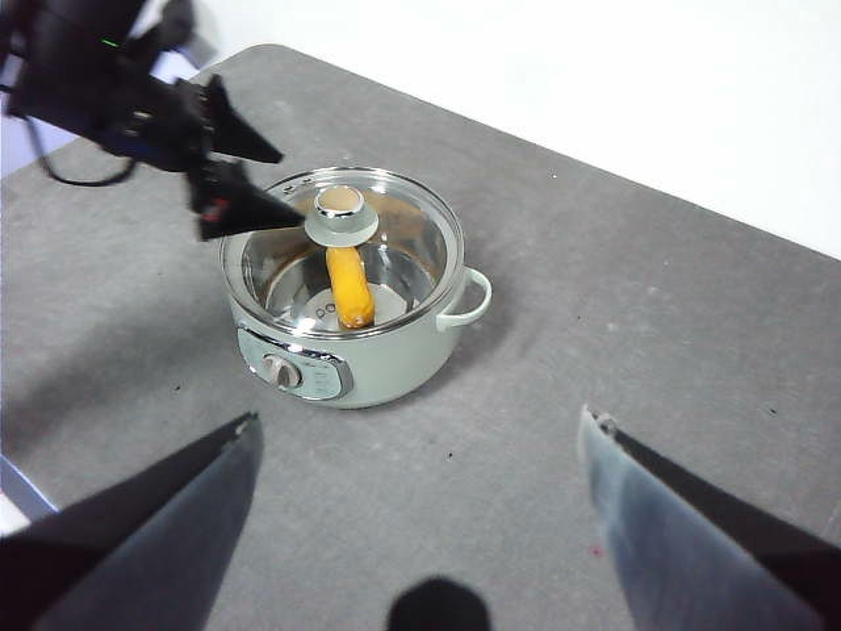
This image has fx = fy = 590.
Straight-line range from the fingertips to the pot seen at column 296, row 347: forty-one centimetres.
